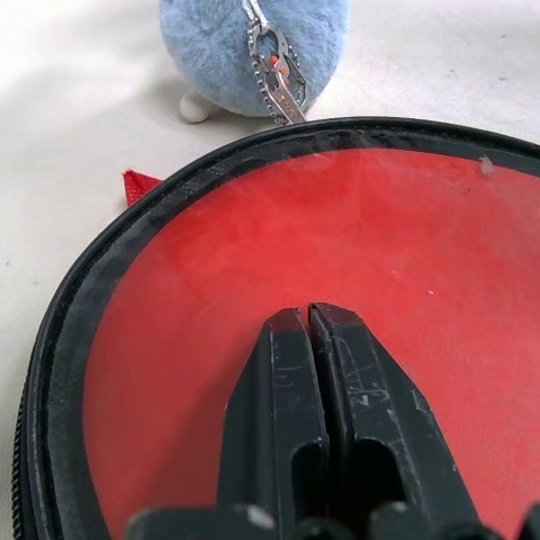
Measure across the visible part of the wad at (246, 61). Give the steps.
Real size ≈ 6.5 cm
Edge pixels: (173, 61), (339, 61)
Size in the image = 339 - 173 = 166 px
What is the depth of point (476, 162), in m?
0.141
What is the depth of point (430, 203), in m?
0.133
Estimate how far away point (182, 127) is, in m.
0.187
